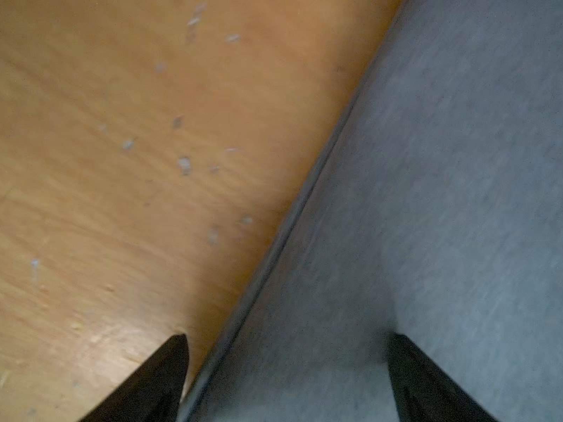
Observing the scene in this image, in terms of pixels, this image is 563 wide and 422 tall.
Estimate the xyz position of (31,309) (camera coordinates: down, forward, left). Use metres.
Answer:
(0.039, 0.096, 0.105)

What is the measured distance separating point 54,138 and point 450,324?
0.176 metres

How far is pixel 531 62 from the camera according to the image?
97 mm

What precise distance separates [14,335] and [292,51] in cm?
16.9

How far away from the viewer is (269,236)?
0.114 m

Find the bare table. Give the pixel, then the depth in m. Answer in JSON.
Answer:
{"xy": [83, 183], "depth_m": 0.099}

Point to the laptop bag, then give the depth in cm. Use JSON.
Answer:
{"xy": [467, 219], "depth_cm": 9.4}

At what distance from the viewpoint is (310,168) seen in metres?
0.117

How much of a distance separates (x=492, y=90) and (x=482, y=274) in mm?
68

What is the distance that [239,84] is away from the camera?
0.110 m

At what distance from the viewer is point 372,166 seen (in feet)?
0.308

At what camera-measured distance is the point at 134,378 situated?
69 mm

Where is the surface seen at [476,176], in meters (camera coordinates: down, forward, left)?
(-0.013, 0.094, -0.076)

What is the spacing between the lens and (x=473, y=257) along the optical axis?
0.308ft

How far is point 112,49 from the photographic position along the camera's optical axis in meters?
0.100
